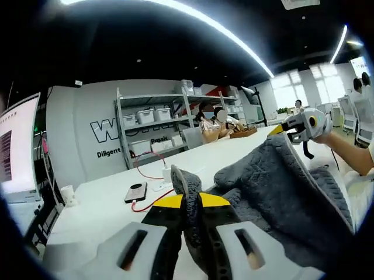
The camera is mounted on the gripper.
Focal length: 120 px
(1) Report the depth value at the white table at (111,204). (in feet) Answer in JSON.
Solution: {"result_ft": 1.1}
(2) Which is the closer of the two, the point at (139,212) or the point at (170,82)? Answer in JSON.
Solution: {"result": "point at (139,212)"}
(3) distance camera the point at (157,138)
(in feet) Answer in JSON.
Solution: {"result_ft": 9.5}
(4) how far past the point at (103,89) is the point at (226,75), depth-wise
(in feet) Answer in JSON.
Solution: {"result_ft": 5.7}
